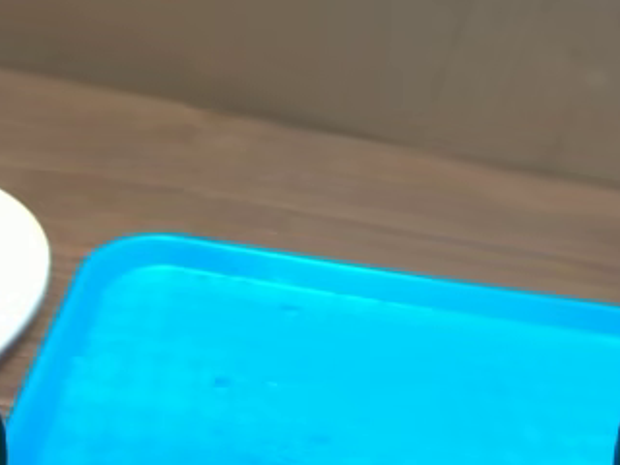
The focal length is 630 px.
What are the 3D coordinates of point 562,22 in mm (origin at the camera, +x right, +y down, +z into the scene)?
(228, -190, 559)

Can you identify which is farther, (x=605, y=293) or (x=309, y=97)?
(x=309, y=97)

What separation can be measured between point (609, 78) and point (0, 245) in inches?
21.23

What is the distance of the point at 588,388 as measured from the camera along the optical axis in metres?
0.37

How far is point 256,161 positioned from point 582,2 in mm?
321

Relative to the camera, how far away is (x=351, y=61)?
58.4cm

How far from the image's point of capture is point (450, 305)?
1.345ft

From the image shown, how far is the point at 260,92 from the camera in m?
0.60

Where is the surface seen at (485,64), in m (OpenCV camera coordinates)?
(0.164, -0.157, 0.583)

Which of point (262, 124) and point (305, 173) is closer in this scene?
point (305, 173)

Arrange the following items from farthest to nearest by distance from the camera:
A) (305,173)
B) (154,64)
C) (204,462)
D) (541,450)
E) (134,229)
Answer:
(154,64), (305,173), (134,229), (541,450), (204,462)

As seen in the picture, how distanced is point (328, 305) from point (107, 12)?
0.37 meters

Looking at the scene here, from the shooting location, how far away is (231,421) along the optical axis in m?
0.30

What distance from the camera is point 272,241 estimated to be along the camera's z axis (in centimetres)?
43.7

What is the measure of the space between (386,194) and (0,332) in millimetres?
324

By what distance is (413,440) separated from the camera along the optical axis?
311 mm

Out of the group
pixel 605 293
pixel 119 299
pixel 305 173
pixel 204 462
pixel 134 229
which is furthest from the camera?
pixel 305 173

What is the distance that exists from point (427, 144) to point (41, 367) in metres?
0.45

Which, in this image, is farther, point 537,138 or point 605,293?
point 537,138

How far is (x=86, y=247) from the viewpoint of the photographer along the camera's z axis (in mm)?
391

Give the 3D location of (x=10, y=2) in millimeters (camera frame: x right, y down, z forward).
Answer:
(-277, -212, 572)

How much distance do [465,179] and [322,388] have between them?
0.32m

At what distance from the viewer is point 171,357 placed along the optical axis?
0.33m
